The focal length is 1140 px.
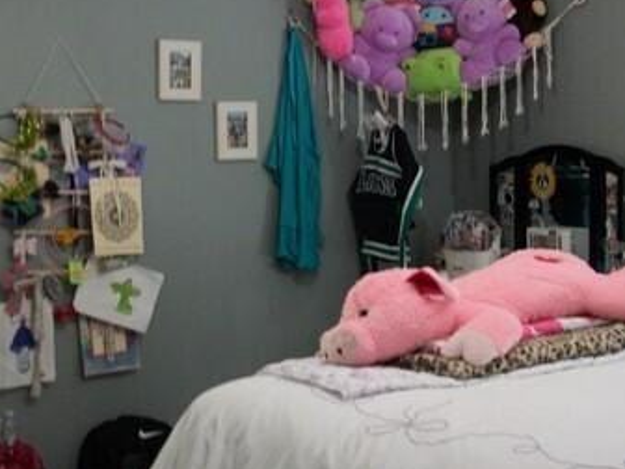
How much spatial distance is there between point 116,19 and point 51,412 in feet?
4.77

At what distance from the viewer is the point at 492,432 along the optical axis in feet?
7.79

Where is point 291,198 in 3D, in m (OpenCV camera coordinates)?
(-0.08, -0.15, 4.54)

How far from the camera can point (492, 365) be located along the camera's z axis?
9.55 ft

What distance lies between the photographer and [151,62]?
4.29 meters

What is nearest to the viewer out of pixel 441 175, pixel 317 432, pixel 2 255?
pixel 317 432

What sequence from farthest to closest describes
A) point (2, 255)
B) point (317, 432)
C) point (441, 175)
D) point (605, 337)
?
point (441, 175), point (2, 255), point (605, 337), point (317, 432)

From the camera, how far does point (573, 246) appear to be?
4.25 meters

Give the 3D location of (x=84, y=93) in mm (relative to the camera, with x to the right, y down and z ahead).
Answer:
(-831, -513, 4167)

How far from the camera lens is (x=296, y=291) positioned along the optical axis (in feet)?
15.3

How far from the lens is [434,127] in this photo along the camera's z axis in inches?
196

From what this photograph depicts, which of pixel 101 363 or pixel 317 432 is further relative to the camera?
pixel 101 363

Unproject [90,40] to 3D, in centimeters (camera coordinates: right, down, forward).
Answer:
(-81, -71, 417)

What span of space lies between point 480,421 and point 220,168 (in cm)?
223

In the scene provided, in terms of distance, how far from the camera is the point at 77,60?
415 cm

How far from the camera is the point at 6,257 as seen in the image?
4.07 metres

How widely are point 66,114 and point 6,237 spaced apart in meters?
0.48

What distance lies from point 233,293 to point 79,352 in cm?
64

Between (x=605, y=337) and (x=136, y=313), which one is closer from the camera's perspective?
(x=605, y=337)

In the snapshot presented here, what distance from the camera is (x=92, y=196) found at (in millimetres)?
4133

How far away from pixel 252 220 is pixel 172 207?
348mm

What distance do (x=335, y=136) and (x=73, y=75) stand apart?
3.72 feet
